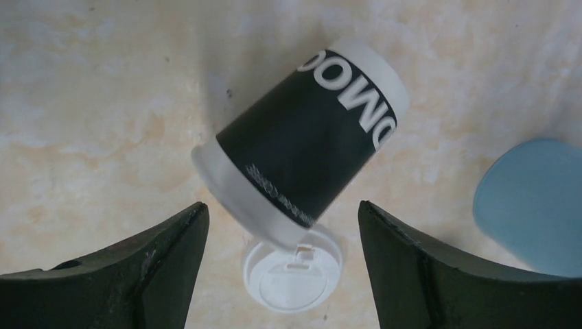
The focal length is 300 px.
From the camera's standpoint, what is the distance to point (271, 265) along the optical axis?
26.4 centimetres

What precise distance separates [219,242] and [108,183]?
3.79 inches

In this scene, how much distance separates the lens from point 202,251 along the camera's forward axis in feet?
0.439

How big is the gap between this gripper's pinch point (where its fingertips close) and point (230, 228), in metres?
0.111

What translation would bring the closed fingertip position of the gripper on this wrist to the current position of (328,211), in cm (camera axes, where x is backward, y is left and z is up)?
(-10.4, -3.5, -1.8)

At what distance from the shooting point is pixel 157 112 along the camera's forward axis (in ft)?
0.666

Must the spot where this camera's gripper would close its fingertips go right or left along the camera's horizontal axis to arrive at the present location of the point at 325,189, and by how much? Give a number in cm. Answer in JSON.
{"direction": "right", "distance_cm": 2.0}

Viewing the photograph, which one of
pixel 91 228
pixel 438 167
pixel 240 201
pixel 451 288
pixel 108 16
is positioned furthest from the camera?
pixel 438 167

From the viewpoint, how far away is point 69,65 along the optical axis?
0.607 feet

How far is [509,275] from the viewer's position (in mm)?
62

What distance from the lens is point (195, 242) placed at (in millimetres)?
128

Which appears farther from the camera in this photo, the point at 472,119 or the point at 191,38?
the point at 472,119

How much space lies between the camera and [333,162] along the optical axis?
0.137m

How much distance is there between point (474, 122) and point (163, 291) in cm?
25.2

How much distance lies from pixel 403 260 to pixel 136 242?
8.4 centimetres

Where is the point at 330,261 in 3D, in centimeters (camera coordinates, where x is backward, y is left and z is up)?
(-27.1, -3.6, -8.7)

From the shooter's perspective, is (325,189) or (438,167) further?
(438,167)

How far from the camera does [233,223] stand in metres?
0.244

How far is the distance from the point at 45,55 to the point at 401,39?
0.762 feet

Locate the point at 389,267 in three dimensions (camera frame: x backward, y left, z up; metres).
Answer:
(-0.105, -0.035, -0.036)

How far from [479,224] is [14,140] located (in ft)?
1.239

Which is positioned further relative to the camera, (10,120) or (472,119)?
(472,119)

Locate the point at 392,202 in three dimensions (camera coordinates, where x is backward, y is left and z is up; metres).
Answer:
(-0.258, -0.088, -0.031)

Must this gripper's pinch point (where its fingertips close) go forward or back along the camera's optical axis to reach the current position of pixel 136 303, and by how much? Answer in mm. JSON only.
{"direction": "back", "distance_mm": 72}

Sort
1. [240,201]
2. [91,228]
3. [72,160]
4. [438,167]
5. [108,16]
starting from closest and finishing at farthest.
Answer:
[240,201]
[108,16]
[72,160]
[91,228]
[438,167]

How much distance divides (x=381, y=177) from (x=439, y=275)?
0.596 feet

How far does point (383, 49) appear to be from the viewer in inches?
8.24
